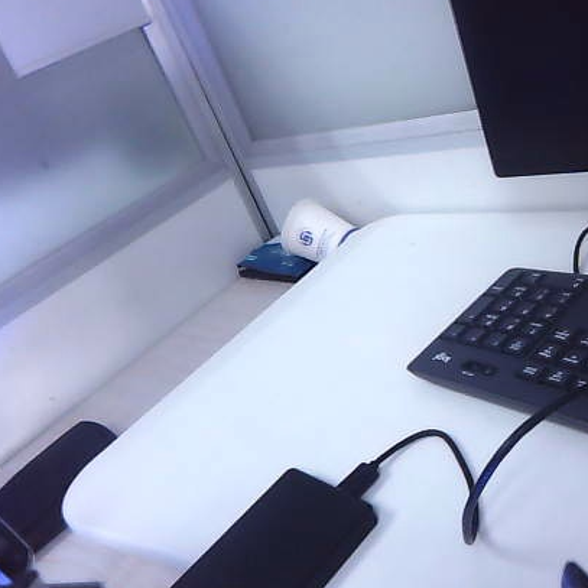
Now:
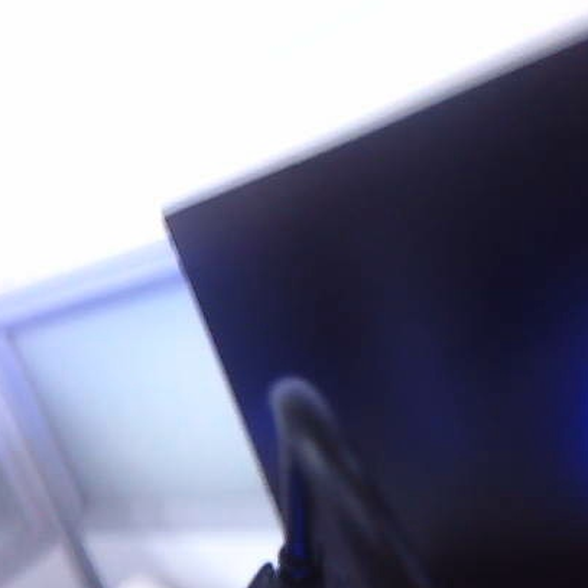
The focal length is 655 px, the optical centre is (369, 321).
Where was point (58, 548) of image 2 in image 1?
[230, 178]
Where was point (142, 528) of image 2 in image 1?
[308, 158]
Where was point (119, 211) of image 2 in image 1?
out of view
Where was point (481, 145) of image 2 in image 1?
out of view
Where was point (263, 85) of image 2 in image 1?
out of view
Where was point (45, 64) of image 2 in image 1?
out of view
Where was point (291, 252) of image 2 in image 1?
out of view
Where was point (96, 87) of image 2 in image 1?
out of view
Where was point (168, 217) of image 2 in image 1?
out of view
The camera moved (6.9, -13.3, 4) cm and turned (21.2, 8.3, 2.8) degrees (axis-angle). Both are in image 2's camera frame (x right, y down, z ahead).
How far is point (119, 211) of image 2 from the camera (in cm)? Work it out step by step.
Same point in image 1: out of view, so can't triangulate
Depth ≈ 66.8 cm
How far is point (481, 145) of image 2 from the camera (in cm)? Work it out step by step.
Same point in image 1: out of view, so can't triangulate
Depth ≈ 33.3 cm
